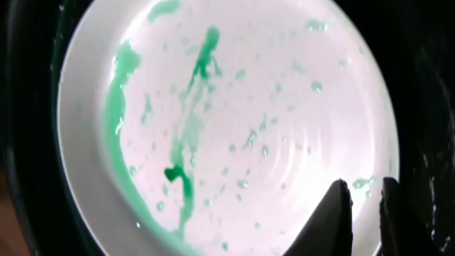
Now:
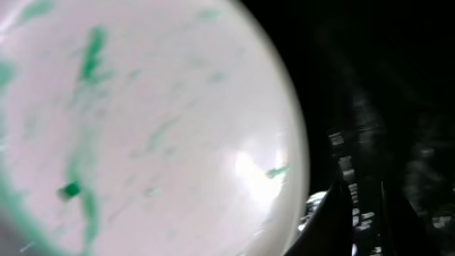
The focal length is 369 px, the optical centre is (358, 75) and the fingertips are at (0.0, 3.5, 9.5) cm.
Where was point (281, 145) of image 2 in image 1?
[371, 158]
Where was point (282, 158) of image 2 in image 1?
[371, 170]
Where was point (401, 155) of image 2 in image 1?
out of view
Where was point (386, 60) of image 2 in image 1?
out of view
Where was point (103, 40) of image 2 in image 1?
[217, 40]
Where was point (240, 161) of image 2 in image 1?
[330, 167]
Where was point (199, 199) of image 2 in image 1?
[286, 198]
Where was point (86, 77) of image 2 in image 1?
[199, 72]
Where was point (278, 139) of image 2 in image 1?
[370, 152]
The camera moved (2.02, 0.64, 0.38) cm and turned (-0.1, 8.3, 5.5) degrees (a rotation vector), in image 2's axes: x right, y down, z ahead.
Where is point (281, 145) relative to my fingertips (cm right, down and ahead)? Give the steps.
In image 1: (371, 158)
Lens distortion: small
Without the rotation = (371, 158) rotated by (0.1, -8.3, -5.5) degrees = (325, 159)
Parallax in x = 325 - 281 = 44 px
Pixels from centre = 325 - 358 = -33 px
Depth = (focal length * move right - pixels from centre * move ahead) / parallax = (369 * 2.02 - (-33) * 0.38) / 44 = (745.38 - (-12.54)) / 44 = 757.92 / 44 = 17.2 cm
Right of the camera = (x - centre x) * depth / focal length = (281 - 358) * 17.2 / 369 = -3.6 cm
Down from the camera = (y - centre y) * depth / focal length = (145 - 75) * 17.2 / 369 = 3.3 cm
From the fingertips = (right, down, depth) - fingertips = (-3.6, 3.3, 17.2) - (0.0, 3.5, 9.5) = (-3.6, -0.2, 7.7) cm
Between the fingers? no
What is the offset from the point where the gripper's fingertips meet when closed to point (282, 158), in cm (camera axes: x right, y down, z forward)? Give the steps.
In image 1: (371, 170)
Lens distortion: small
Without the rotation = (371, 170) rotated by (0.1, -8.3, -5.5) degrees = (327, 171)
Parallax in x = 327 - 282 = 45 px
Pixels from centre = 327 - 358 = -31 px
Depth = (focal length * move right - pixels from centre * move ahead) / parallax = (369 * 2.02 - (-31) * 0.38) / 45 = (745.38 - (-11.78)) / 45 = 757.16 / 45 = 16.8 cm
Right of the camera = (x - centre x) * depth / focal length = (282 - 358) * 16.8 / 369 = -3.5 cm
Down from the camera = (y - centre y) * depth / focal length = (158 - 75) * 16.8 / 369 = 3.8 cm
From the fingertips = (right, down, depth) - fingertips = (-3.5, 3.8, 16.8) - (0.0, 3.5, 9.5) = (-3.5, 0.3, 7.3) cm
Between the fingers? no
